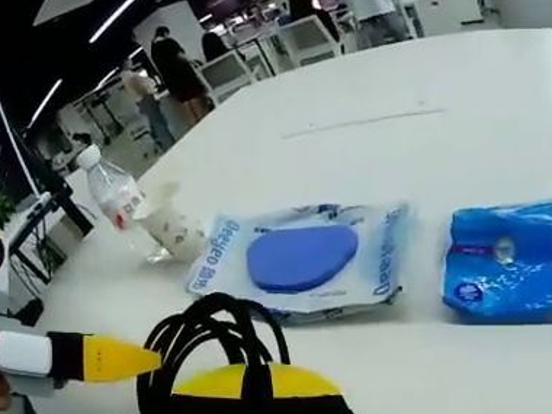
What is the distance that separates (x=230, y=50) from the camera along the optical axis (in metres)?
2.555

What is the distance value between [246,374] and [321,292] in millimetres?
148

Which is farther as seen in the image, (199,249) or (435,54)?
(435,54)

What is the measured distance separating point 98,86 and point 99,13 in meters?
1.560

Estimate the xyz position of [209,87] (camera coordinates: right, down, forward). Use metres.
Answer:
(-0.640, -1.203, 2.849)

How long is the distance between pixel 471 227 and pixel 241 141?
0.516 m

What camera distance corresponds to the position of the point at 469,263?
0.182m

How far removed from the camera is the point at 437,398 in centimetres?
13.5

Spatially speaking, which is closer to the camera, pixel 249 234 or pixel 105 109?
pixel 249 234

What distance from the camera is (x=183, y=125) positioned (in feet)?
13.689

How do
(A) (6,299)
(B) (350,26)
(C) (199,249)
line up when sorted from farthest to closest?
1. (B) (350,26)
2. (C) (199,249)
3. (A) (6,299)

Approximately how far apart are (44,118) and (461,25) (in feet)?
21.427

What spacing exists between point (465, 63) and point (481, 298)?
0.566 metres

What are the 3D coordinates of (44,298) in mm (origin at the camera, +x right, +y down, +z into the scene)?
(-481, 184, 481)

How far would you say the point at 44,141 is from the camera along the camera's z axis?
176.97 inches

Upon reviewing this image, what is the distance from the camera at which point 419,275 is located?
212 mm

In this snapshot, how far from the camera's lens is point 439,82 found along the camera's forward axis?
47.6 centimetres

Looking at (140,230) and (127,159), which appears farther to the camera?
(127,159)

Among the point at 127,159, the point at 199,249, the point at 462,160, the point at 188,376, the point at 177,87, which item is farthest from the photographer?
the point at 127,159

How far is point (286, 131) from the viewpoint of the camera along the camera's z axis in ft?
1.845

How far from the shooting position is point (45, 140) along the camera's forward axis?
4512 mm

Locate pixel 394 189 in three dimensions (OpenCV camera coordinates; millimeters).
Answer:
(124, -19, 303)

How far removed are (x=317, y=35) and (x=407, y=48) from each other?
1925mm
